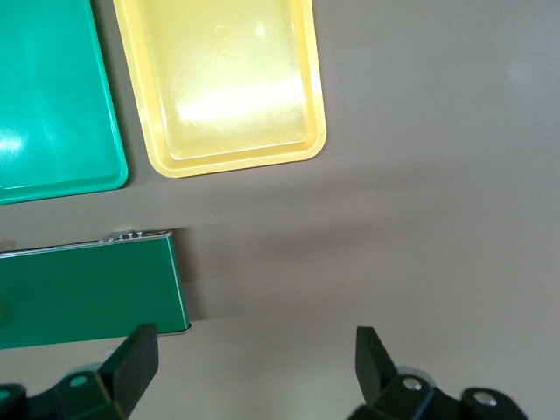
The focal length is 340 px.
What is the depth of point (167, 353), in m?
0.607
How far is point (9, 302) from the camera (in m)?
0.513
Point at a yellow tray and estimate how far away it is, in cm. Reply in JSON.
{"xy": [228, 79], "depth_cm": 50.0}
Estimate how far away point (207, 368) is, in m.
0.612
